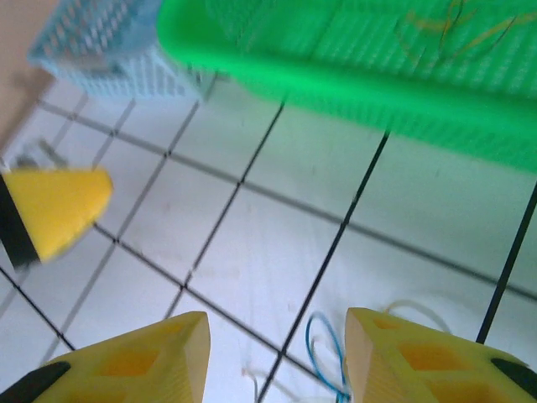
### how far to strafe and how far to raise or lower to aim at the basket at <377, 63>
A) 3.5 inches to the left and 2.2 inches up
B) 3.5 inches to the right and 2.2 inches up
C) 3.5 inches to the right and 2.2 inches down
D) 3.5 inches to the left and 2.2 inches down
B)

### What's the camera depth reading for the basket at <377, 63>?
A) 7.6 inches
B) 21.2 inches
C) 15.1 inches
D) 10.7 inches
D)

